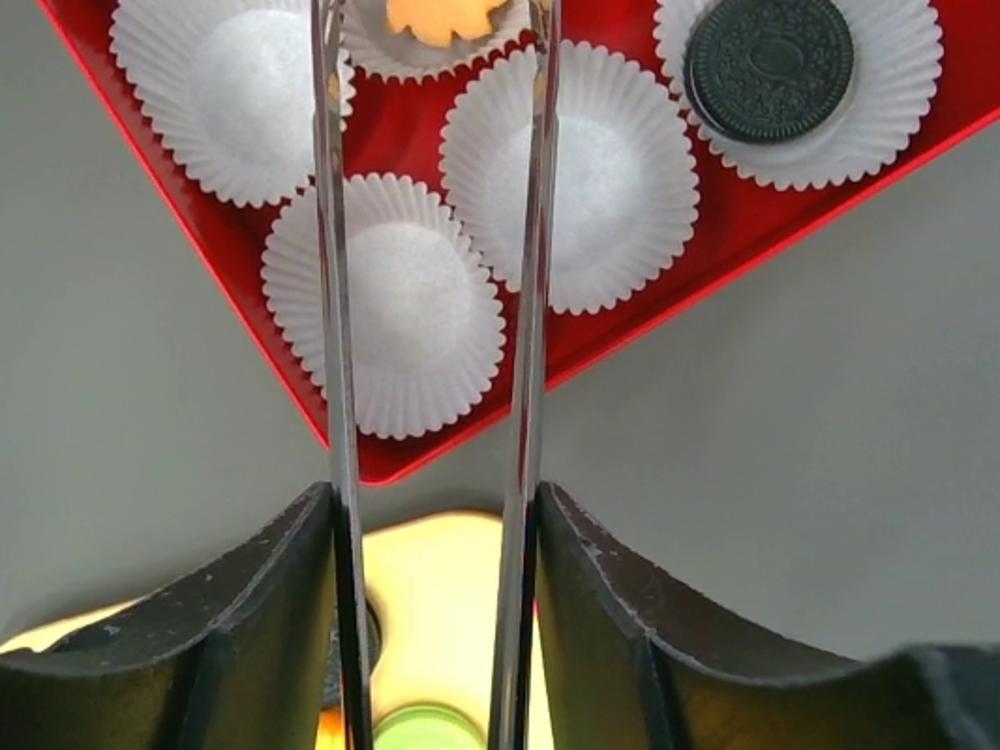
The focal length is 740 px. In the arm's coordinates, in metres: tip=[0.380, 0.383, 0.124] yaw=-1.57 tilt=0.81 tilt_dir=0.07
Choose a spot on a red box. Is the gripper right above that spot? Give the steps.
Red box: pixel (993, 25)
Where the gripper would land: (452, 459)
Gap right in the image ≈ 0.132 m
Gap up in the image ≈ 0.110 m
Image right, in the arm's axes = (cos(yaw), sin(yaw)) = (cos(-1.57), sin(-1.57)) = (0.001, -1.000)
Image up, in the arm's axes = (-sin(yaw), cos(yaw)) = (1.000, 0.001)
Move = gap right · image right + gap up · image up = 0.132 · (0.001, -1.000) + 0.110 · (1.000, 0.001) = (0.110, -0.132) m
Target = tip + move = (0.380, 0.383) + (0.110, -0.132) = (0.490, 0.251) m
Length of the move = √(0.110² + (-0.132)²) = 0.172 m
Lined up (within 0.02 m)? 0.172 ≥ 0.02, so no
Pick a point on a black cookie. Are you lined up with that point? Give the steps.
Black cookie: pixel (768, 68)
Where the gripper would land: (452, 459)
Gap right in the image ≈ 0.090 m
Gap up in the image ≈ 0.113 m
Image right, in the arm's axes = (cos(yaw), sin(yaw)) = (cos(-1.57), sin(-1.57)) = (0.001, -1.000)
Image up, in the arm's axes = (-sin(yaw), cos(yaw)) = (1.000, 0.001)
Move = gap right · image right + gap up · image up = 0.090 · (0.001, -1.000) + 0.113 · (1.000, 0.001) = (0.113, -0.090) m
Target = tip + move = (0.380, 0.383) + (0.113, -0.090) = (0.493, 0.293) m
Length of the move = √(0.113² + (-0.090)²) = 0.144 m
Lined up (within 0.02 m)? 0.144 ≥ 0.02, so no
